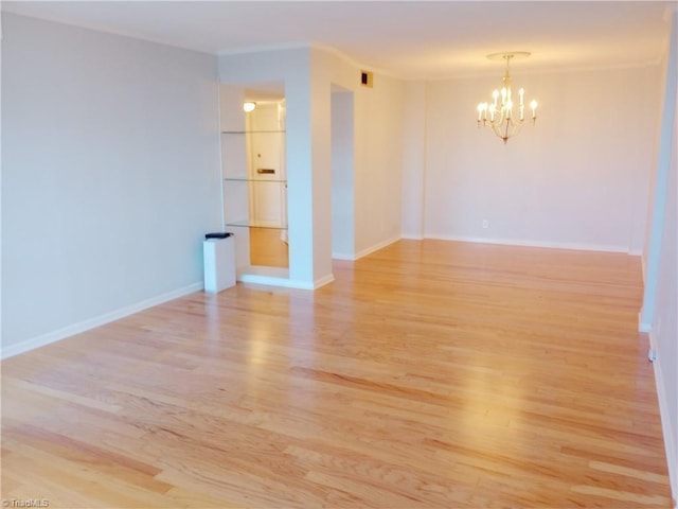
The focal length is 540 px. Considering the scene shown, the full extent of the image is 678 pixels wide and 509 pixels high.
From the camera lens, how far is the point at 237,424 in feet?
9.23

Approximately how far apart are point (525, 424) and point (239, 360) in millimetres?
1860

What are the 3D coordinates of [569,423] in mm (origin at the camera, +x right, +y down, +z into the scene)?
(1185, 869, 2791)

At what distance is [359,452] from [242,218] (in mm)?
3824

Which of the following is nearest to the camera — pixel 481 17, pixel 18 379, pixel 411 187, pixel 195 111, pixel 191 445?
pixel 191 445

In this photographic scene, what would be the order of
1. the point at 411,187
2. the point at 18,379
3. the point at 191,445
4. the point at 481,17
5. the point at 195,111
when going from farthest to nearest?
1. the point at 411,187
2. the point at 195,111
3. the point at 481,17
4. the point at 18,379
5. the point at 191,445

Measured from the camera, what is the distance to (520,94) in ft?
22.9

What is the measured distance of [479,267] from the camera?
642 centimetres

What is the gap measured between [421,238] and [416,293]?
3.04 meters

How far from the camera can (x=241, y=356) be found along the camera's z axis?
3725 millimetres

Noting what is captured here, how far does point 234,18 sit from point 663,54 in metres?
4.13

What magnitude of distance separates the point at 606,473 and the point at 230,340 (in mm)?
2608

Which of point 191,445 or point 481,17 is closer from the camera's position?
point 191,445

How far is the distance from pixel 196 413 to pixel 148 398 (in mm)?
365

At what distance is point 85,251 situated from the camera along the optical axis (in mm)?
4227

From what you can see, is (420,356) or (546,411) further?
(420,356)

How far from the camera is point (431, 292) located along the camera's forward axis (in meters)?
5.37

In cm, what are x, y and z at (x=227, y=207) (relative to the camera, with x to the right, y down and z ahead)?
(-118, -50, 575)

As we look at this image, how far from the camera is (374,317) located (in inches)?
181

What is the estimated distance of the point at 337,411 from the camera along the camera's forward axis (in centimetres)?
294

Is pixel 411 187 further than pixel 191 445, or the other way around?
pixel 411 187

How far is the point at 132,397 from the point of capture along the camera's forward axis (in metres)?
3.13

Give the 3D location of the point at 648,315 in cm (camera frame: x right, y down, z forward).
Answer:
(234, 46, 409)
